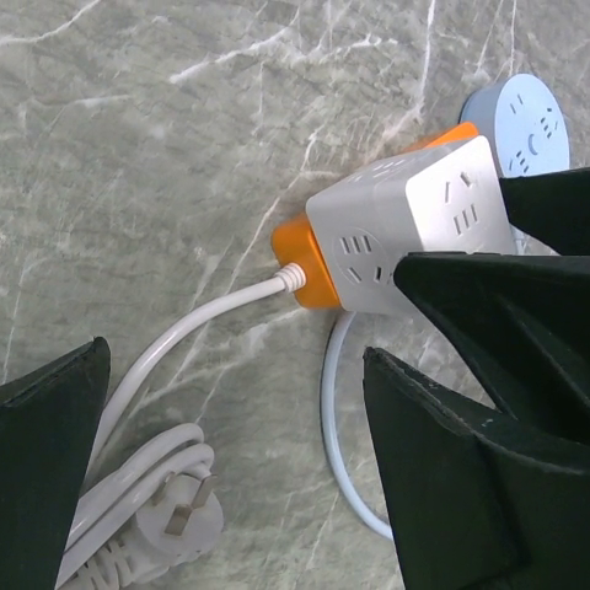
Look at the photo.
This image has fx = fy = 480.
to line up with the gripper, the white plug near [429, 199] should go in the frame to the left.
In image terms, to be aligned with the gripper, the round blue socket hub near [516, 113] must travel to the left.
Judged by distance to the camera, the round blue socket hub versus the white plug is farther.
